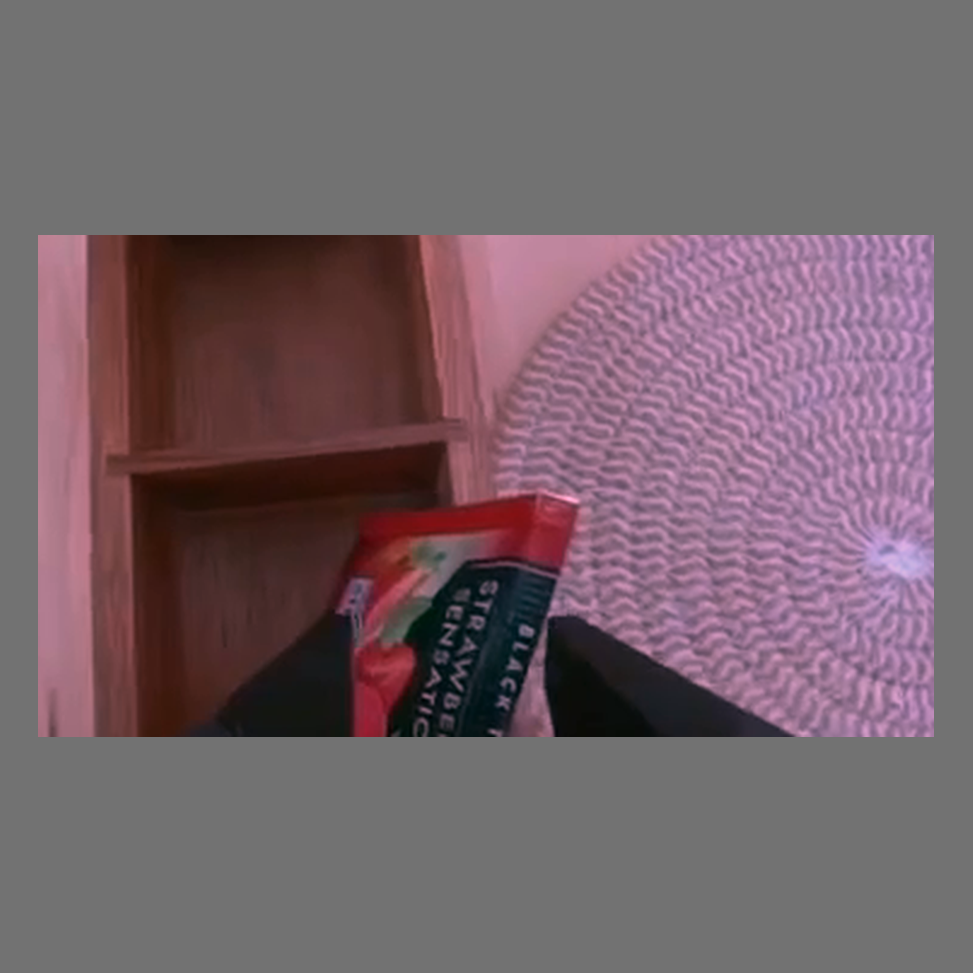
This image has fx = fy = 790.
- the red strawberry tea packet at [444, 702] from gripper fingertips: 0.8 inches
